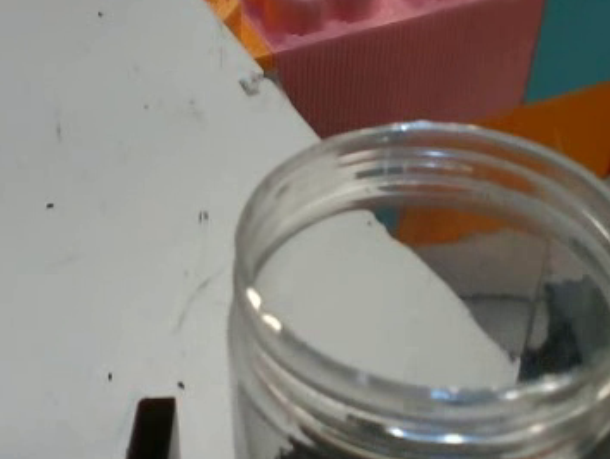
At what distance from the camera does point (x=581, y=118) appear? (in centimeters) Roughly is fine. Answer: 124 centimeters
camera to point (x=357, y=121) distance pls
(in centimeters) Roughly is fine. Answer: 109 centimeters
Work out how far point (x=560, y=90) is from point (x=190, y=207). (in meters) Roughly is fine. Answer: 0.83 meters
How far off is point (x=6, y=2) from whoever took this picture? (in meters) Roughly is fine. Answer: 0.57 meters
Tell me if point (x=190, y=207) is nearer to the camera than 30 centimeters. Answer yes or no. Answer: no
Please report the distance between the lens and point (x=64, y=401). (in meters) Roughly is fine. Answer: 0.36 meters
